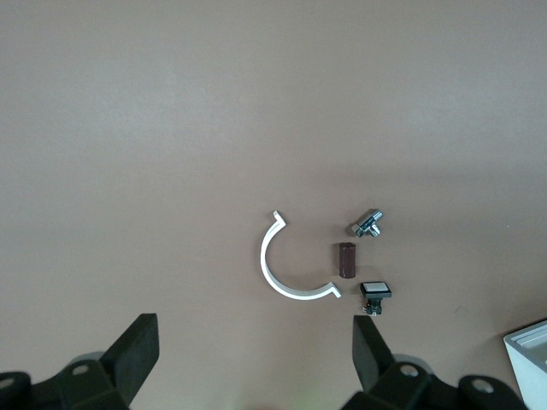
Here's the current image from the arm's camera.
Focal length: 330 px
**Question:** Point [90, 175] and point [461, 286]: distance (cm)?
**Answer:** About 72.4 centimeters

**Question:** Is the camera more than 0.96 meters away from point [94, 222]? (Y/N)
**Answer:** N

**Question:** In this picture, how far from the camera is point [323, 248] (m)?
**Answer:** About 0.618 meters

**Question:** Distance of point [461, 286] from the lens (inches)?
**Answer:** About 25.2 inches

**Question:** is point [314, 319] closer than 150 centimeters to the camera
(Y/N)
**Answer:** Y

